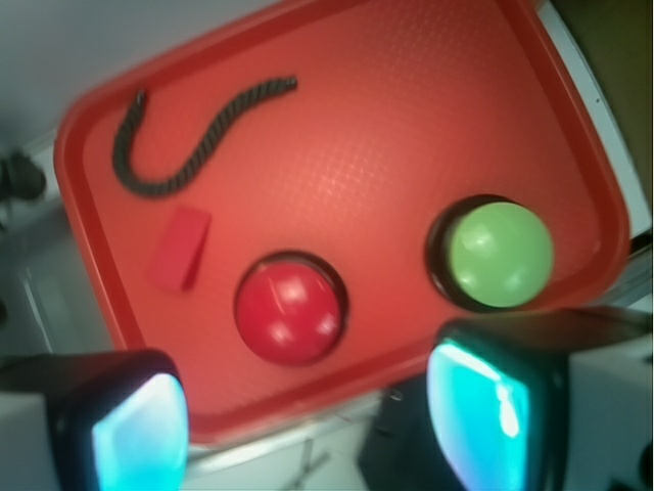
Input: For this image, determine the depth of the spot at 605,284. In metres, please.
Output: 0.241
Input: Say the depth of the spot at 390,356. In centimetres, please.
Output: 25.5
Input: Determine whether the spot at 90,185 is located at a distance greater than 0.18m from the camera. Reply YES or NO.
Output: YES.
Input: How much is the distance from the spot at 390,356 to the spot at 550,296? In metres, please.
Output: 0.130
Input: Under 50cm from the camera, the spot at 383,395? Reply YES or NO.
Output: YES.
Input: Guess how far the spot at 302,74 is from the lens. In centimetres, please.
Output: 26.6
